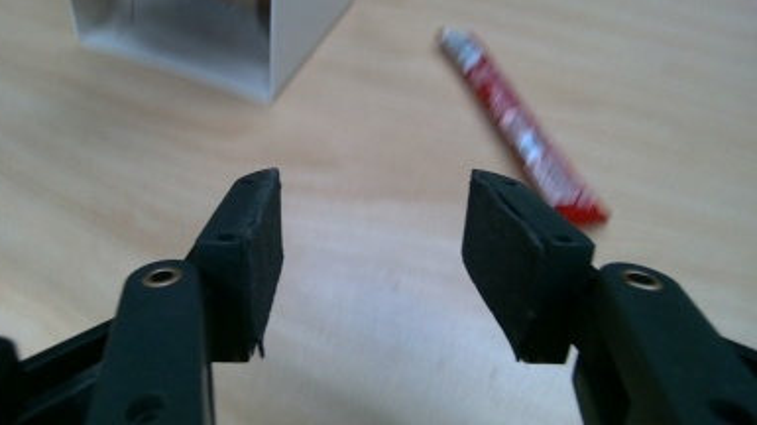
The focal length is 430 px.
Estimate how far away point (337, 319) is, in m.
0.16
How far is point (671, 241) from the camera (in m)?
0.19
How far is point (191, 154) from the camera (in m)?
0.21
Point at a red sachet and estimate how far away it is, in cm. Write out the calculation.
Pixel: (520, 126)
Endpoints: (504, 140), (534, 118)
Size in pixels = √((534 − 504)² + (140 − 118)²) = 37 px
Actual size ≈ 1.9 cm
Distance = focal length × actual size ÷ size in pixels = 430 × 1.9 ÷ 37 = 22.1 cm
